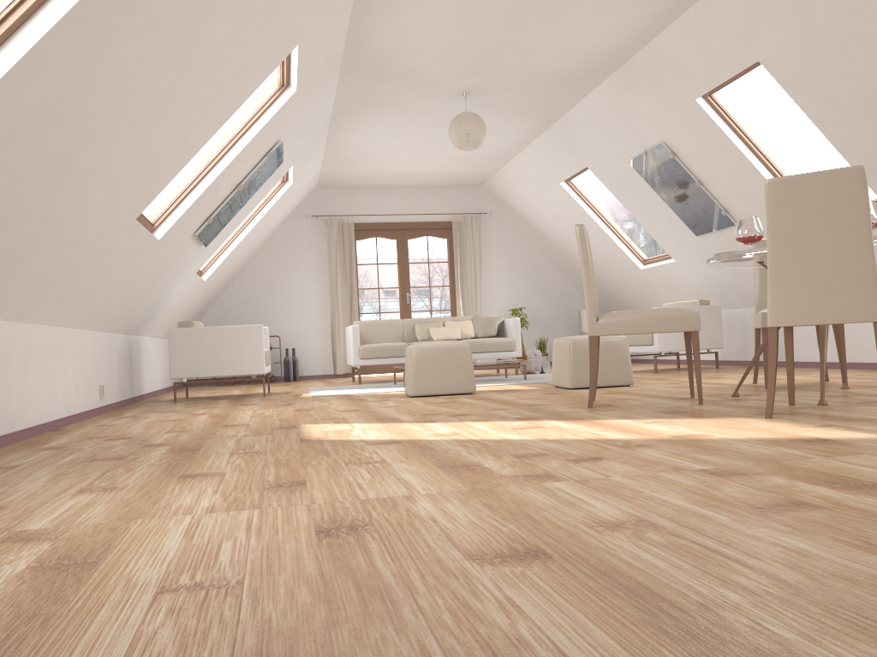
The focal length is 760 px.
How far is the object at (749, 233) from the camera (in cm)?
390.0
